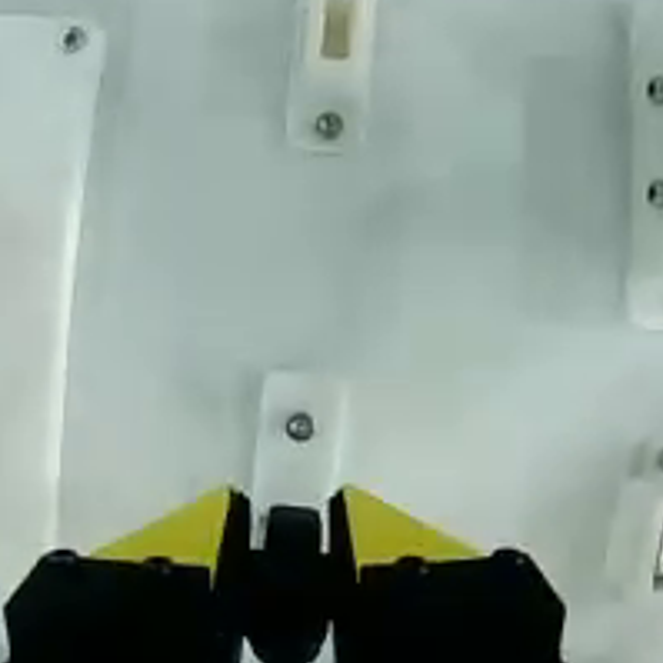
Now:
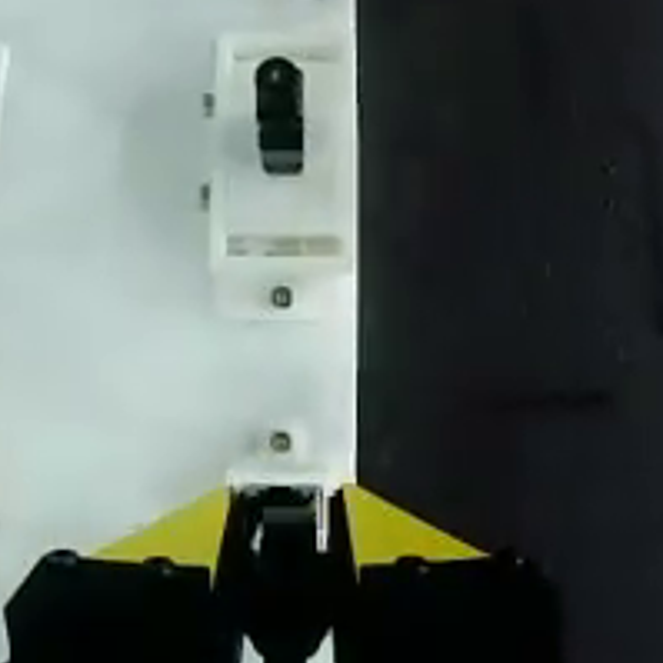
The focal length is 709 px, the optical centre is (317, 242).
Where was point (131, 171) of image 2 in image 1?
[536, 149]
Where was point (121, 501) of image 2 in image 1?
[494, 529]
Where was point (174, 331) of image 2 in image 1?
[577, 337]
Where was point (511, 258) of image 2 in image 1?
out of view
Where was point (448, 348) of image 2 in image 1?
out of view
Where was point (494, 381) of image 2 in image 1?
out of view
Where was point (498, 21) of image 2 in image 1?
out of view
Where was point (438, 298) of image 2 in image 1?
out of view
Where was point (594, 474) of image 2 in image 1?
out of view
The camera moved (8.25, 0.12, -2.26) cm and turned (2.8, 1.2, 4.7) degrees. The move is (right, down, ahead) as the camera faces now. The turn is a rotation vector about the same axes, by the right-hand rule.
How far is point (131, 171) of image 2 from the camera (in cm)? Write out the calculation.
In image 1: (536, 149)
Lens distortion: too large to triangulate
Depth: about 16.0 cm
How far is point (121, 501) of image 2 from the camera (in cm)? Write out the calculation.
In image 1: (494, 529)
Lens distortion: too large to triangulate
Depth: about 15.0 cm
